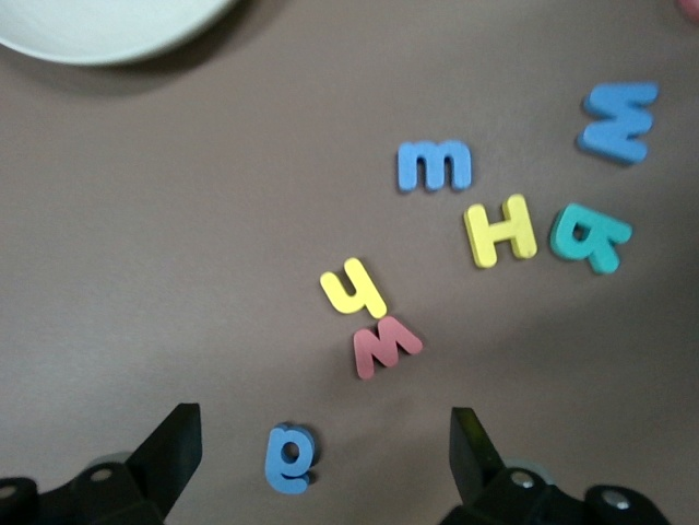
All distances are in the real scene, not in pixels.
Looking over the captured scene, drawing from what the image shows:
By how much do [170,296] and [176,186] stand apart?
6.0 cm

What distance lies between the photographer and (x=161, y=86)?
233mm

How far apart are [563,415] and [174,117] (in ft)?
0.853

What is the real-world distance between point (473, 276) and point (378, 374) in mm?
71

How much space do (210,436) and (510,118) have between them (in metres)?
0.232

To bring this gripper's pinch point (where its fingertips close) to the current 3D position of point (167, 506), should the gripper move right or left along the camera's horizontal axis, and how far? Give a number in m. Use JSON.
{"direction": "left", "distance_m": 0.044}

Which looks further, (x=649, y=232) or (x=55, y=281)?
(x=55, y=281)

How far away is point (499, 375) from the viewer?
21.7cm

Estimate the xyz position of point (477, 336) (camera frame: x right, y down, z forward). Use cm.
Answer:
(6.5, 3.6, 21.8)

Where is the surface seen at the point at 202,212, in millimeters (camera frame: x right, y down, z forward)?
(-82, -30, 230)

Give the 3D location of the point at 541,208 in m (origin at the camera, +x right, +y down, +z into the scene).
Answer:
(0.097, -0.030, 0.218)

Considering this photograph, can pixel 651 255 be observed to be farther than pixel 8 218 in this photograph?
No

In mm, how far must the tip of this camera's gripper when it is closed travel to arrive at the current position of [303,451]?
64

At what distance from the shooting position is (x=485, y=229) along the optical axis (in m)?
0.212

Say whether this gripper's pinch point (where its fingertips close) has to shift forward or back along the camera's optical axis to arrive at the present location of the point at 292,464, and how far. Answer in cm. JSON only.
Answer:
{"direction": "forward", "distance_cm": 5.3}

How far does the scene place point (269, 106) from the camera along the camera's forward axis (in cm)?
22.9

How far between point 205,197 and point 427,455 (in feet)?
0.593

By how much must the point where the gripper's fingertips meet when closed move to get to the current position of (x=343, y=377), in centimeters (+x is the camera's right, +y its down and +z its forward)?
(0.5, -0.4, 5.9)

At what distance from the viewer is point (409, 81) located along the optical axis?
22.4cm

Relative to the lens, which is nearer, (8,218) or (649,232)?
(649,232)

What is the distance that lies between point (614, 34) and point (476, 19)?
0.071 m

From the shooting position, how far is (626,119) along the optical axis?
0.688 feet

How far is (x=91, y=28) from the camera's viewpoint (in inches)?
9.08

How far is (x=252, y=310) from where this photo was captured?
22.7 cm

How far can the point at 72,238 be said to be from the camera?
0.235 meters
